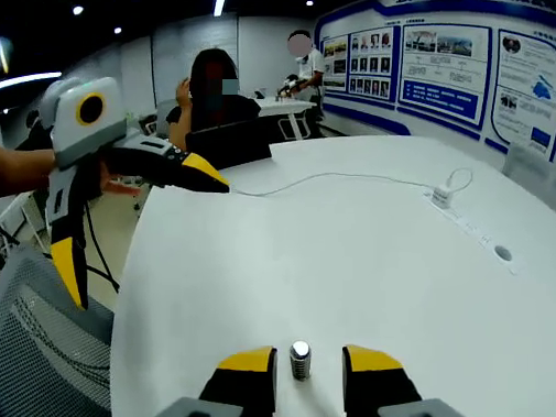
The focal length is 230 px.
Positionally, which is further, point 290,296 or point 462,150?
point 462,150

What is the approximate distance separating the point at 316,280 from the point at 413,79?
2780mm

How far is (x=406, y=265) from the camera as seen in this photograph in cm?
26.4

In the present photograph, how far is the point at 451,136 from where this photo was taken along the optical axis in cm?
176.8

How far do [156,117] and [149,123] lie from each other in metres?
0.255

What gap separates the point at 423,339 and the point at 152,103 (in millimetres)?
4909

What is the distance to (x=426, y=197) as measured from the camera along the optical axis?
0.417m

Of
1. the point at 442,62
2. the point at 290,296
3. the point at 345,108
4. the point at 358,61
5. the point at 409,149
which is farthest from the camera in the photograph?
the point at 345,108

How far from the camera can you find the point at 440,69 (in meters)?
1.612

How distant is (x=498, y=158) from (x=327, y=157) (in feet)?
6.157

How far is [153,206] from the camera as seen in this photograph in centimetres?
47.3

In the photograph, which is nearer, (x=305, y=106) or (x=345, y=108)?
(x=305, y=106)

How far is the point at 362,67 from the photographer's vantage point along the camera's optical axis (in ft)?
9.223

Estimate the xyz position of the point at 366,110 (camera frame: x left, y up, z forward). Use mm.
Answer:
(-1237, 1495, 3056)

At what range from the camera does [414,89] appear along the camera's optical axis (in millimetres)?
2062

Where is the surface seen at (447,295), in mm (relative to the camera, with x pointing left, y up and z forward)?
(-204, -101, 211)

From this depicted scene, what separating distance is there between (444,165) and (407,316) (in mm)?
609

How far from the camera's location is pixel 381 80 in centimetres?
254.6

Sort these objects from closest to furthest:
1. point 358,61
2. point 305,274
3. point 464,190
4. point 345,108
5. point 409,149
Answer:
1. point 305,274
2. point 464,190
3. point 409,149
4. point 358,61
5. point 345,108

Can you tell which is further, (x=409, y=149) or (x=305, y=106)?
(x=305, y=106)

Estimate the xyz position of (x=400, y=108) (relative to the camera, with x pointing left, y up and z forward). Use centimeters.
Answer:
(-143.1, 129.3, 238.7)

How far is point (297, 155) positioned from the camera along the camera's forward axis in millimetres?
655

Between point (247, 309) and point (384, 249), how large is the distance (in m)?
0.202
